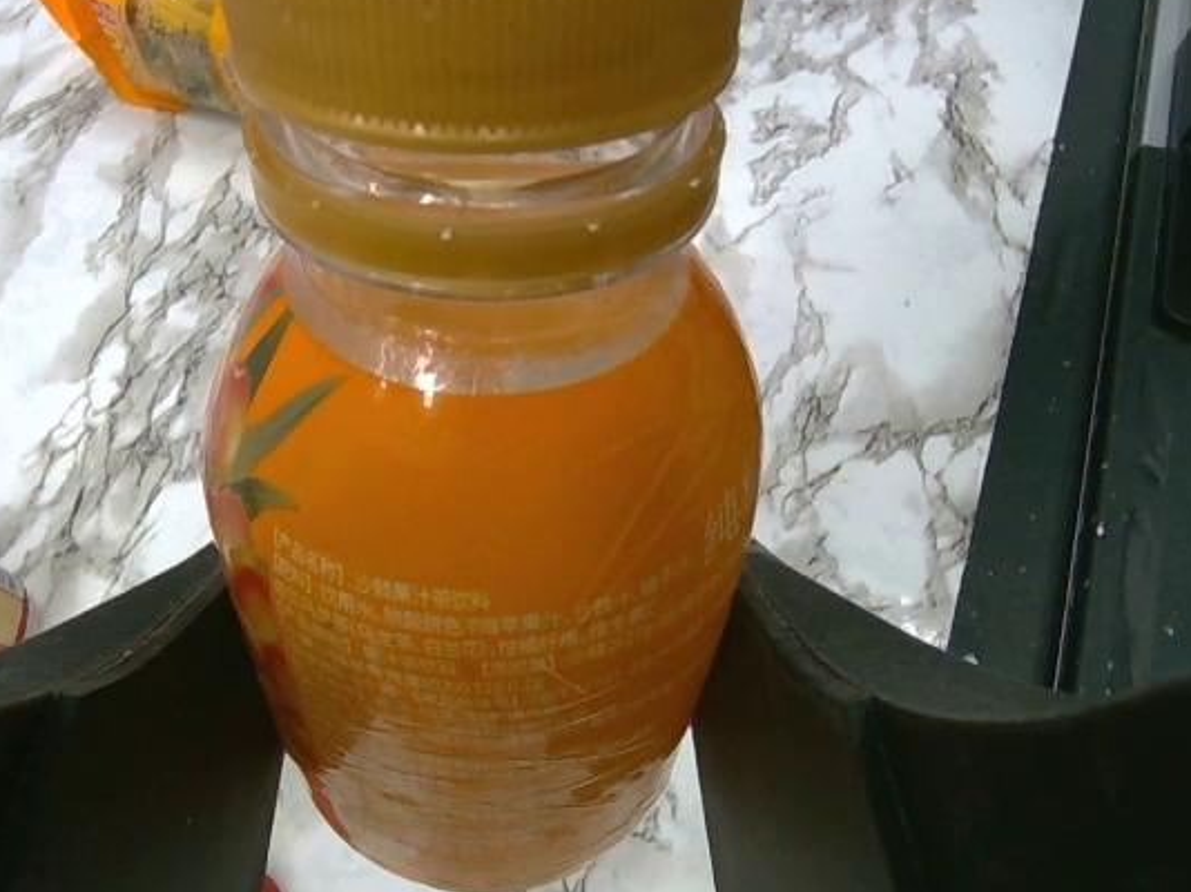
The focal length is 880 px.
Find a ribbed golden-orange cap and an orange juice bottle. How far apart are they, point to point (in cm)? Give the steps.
Ribbed golden-orange cap: at (420, 5), depth ≈ 5.1 cm
Orange juice bottle: at (485, 429), depth ≈ 7.1 cm
Difference in the image plane ≈ 2.6 cm
Depth difference = 7.1 - 5.1 = 2.0 cm
Total distance = sqrt(difference in the image plane^2 + depth difference^2) = sqrt(2.6^2 + 2.0^2) = 3.3 cm
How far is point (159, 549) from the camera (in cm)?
31.4
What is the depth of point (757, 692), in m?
0.096
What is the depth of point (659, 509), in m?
0.077
